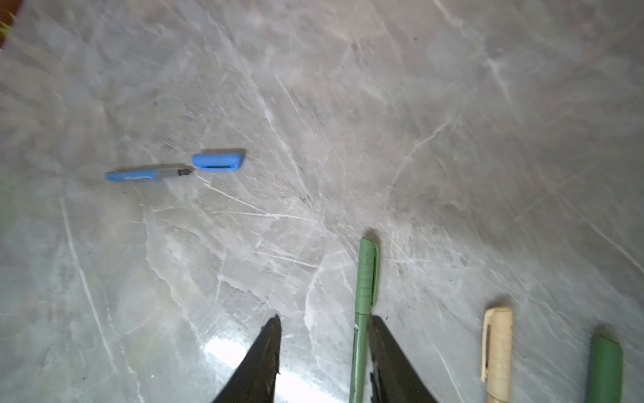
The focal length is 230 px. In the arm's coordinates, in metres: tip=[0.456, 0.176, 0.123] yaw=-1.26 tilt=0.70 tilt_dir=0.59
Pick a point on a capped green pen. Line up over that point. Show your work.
Capped green pen: pixel (366, 272)
Spot straight below the gripper: (349, 288)
Offset right in the image ≈ 0.015 m
Offset up in the image ≈ 0.014 m
Image right, in the arm's axes = (cos(yaw), sin(yaw)) = (cos(-1.26), sin(-1.26)) = (0.306, -0.952)
Image up, in the arm's axes = (-sin(yaw), cos(yaw)) = (0.952, 0.306)
Move = offset right · image right + offset up · image up = 0.015 · (0.306, -0.952) + 0.014 · (0.952, 0.306) = (0.018, -0.010) m
New position = tip + move = (0.456, 0.176) + (0.018, -0.010) = (0.474, 0.166) m
Distance to move = √(0.018² + (-0.010)²) = 0.021 m
Lined up before moving (within 0.02 m)? 0.021 ≥ 0.02, so no
